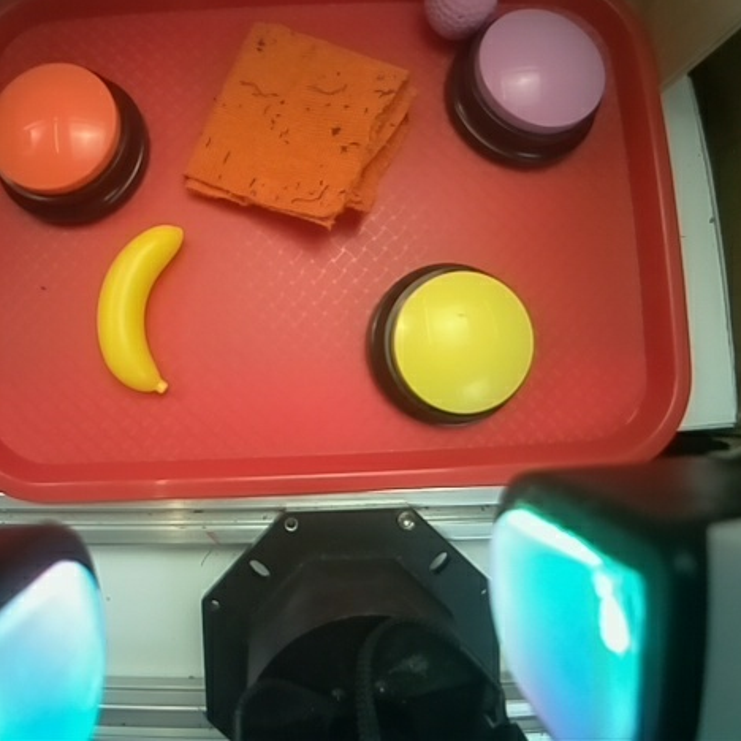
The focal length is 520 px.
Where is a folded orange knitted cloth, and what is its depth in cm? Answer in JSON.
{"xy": [300, 124], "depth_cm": 27.2}
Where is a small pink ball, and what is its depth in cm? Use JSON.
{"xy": [461, 5], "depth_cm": 26.7}
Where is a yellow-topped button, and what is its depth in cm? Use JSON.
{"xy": [461, 338], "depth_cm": 25.9}
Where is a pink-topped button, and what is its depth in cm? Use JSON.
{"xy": [537, 75], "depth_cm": 26.6}
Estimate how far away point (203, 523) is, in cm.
28.4
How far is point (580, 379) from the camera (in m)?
0.293
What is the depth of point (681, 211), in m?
0.306
